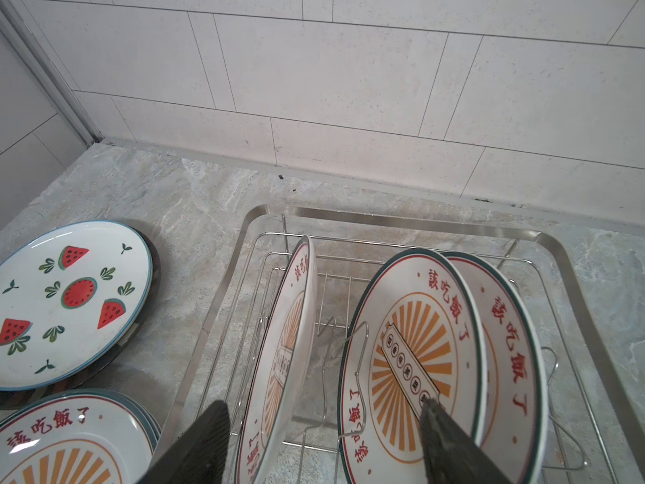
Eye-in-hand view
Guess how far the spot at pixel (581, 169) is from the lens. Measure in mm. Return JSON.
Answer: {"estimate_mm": 403}
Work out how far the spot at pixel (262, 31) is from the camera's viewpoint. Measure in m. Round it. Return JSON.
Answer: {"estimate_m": 0.37}
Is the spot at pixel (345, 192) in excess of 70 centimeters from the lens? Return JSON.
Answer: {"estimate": false}
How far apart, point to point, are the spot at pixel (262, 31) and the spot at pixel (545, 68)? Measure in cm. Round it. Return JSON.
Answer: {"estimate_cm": 35}
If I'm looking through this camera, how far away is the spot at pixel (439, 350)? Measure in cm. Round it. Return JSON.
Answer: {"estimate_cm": 17}
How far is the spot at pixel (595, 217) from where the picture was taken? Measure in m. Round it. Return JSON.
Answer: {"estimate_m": 0.45}
